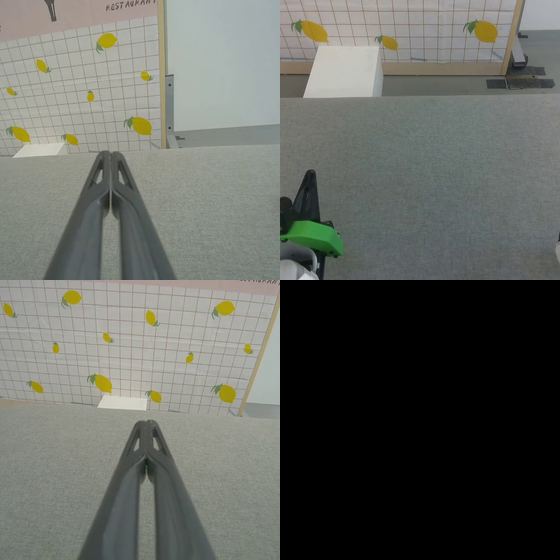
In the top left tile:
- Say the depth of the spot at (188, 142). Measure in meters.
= 1.150
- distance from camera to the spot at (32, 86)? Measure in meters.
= 0.840
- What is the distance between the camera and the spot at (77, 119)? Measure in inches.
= 35.9
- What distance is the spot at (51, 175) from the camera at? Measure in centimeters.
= 35.8
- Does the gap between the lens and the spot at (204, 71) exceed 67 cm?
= yes
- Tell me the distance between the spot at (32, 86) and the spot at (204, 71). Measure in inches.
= 30.3
